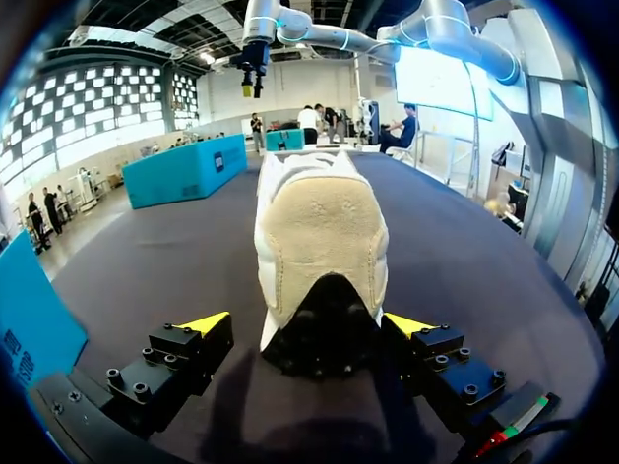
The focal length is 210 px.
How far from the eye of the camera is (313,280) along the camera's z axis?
81 millimetres

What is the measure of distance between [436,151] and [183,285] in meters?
4.354

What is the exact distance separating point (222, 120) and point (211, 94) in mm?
1057

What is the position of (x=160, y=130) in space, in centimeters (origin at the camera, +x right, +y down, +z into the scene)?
(-445.2, -311.5, 452.6)

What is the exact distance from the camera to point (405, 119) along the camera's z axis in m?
2.686

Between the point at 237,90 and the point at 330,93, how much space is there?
282.5 centimetres

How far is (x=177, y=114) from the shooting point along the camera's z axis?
15.456 feet

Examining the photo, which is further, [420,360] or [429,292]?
[429,292]

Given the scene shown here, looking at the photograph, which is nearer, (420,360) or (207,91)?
(420,360)

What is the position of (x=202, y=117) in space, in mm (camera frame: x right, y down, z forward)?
(-3435, -3728, 5326)

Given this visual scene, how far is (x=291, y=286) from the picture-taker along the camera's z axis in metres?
0.085

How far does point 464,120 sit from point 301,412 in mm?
3727

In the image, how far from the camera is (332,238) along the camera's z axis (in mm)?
80

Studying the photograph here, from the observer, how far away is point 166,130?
4.681 meters

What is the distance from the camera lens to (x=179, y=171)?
42.3 centimetres

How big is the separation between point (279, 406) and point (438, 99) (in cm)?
221.6

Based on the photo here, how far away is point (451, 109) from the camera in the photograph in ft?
4.394

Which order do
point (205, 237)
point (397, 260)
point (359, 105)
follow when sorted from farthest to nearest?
point (359, 105) → point (205, 237) → point (397, 260)

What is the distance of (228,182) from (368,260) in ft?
1.902

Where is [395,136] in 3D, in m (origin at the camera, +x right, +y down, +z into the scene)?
(1.442, -1.625, 3.037)

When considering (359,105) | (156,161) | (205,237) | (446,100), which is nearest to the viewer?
(205,237)

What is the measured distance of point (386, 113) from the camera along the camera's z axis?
434.6 centimetres

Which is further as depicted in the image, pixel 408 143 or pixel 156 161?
pixel 408 143
